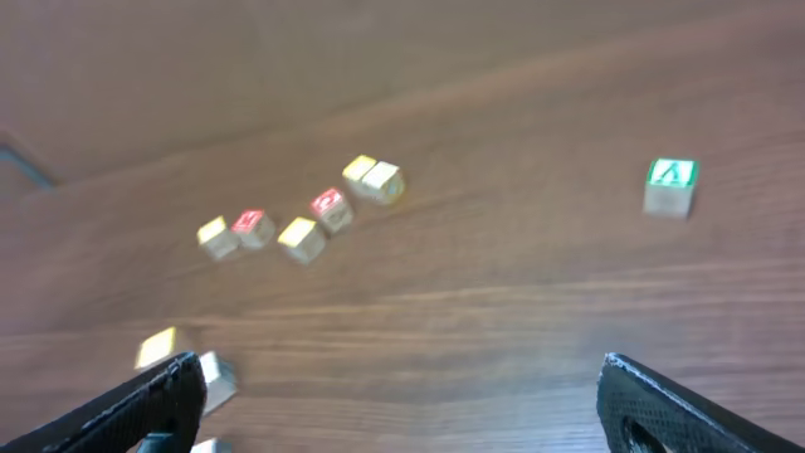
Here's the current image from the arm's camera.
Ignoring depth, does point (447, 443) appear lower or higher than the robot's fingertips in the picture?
Lower
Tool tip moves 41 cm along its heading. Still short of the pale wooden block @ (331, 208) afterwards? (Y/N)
N
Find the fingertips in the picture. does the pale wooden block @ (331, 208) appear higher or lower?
Higher
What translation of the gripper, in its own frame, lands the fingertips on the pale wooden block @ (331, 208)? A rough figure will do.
Left by 7 cm, down by 9 cm, forward by 32 cm
